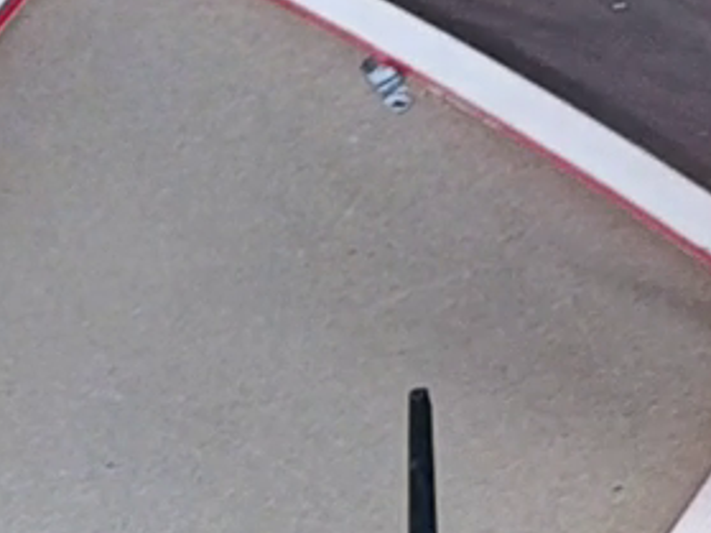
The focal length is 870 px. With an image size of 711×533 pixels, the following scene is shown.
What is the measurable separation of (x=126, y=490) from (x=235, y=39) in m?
0.156

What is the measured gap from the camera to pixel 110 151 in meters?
0.292

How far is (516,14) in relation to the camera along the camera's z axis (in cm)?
28.5

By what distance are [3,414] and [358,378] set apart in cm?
12.3

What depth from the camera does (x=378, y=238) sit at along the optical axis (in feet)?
0.854

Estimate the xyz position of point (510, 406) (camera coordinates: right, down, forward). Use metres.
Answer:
(0.044, 0.039, 0.238)

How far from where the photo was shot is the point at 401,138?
269 millimetres

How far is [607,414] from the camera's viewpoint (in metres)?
0.232

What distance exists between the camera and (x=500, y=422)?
0.778 feet

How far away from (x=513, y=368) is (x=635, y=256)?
49 mm

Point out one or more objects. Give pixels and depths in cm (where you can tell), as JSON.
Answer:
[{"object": "backing board", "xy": [169, 455], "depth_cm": 25.5}, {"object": "screwdriver", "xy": [421, 531]}]

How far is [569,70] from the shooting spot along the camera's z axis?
0.275 meters

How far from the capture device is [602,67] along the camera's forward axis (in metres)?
0.272

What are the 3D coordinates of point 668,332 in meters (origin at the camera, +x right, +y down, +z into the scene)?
(0.089, 0.018, 0.235)

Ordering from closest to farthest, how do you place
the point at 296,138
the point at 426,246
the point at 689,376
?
the point at 689,376
the point at 426,246
the point at 296,138

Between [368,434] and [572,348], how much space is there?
63 mm

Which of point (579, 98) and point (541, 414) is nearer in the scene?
point (541, 414)
